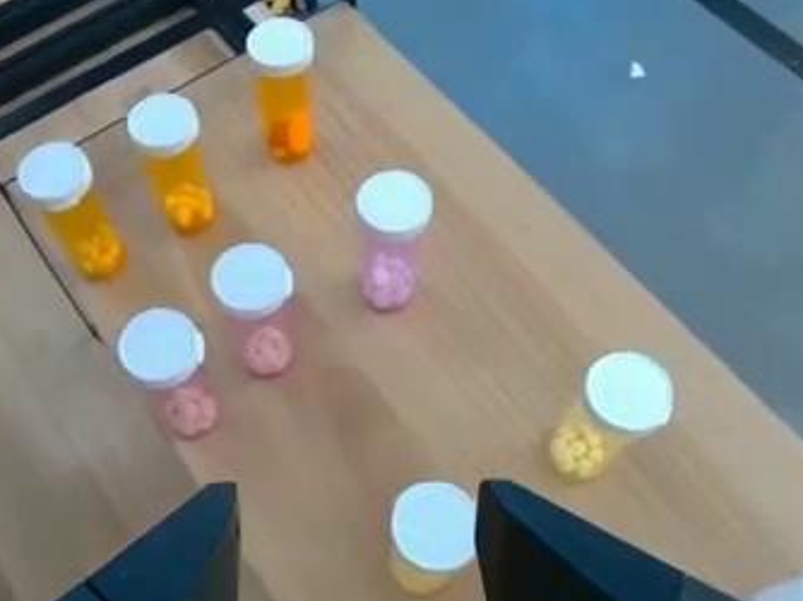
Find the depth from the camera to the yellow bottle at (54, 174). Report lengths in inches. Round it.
Roughly 11 inches
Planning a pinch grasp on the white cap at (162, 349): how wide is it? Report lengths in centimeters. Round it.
Roughly 3 centimeters
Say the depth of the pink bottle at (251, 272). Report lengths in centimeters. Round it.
Roughly 27 centimeters
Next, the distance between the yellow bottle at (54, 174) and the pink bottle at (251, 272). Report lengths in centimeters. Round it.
Roughly 9 centimeters
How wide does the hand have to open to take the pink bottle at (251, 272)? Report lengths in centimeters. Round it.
Roughly 2 centimeters
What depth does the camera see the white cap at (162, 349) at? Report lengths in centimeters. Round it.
Roughly 26 centimeters
